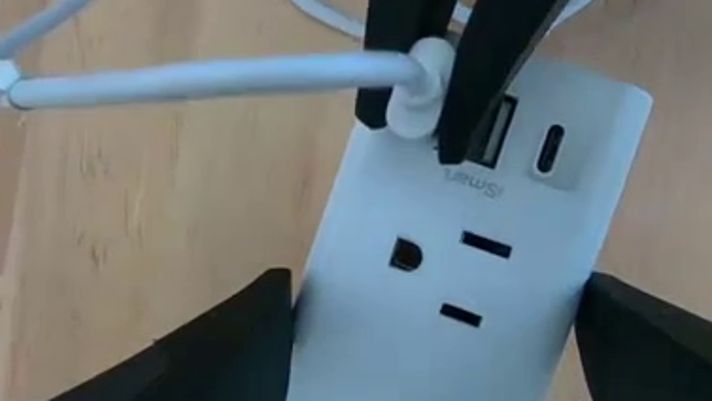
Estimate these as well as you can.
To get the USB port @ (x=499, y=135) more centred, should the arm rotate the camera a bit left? no
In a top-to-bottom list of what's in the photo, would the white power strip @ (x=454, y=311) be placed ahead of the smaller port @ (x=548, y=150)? no
